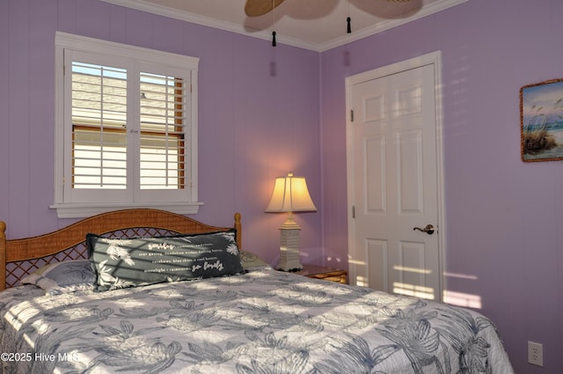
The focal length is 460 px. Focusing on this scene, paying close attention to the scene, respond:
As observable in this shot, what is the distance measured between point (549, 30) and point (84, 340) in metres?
3.07

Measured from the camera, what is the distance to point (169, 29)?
3545 mm

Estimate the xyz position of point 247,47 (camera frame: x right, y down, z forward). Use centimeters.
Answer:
(-30, -121, 400)

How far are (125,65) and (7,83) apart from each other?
2.50 feet

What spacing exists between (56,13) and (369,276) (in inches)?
123

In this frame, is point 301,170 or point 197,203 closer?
point 197,203

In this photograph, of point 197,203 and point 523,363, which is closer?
point 523,363

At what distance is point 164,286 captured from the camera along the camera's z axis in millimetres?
2643

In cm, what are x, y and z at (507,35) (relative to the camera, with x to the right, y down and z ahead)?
(151, -101, 306)

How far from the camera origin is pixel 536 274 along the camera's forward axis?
2.89 metres

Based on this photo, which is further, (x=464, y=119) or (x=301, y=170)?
(x=301, y=170)

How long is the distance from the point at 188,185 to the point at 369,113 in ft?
5.51

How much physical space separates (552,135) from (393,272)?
5.24ft

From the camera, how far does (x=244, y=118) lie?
156 inches

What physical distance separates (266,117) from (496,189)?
199cm

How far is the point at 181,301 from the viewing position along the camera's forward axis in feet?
7.48

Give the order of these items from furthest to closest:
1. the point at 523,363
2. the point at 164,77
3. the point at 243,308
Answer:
the point at 164,77
the point at 523,363
the point at 243,308

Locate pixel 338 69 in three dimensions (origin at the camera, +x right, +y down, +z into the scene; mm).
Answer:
(536, -1105, 4320)

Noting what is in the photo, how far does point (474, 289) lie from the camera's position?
3229mm

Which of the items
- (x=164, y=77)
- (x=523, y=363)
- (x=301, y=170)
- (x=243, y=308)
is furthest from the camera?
(x=301, y=170)

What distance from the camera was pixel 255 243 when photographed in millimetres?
3984

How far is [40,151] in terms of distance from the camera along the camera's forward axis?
9.77ft

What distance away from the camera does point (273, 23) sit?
12.8 feet
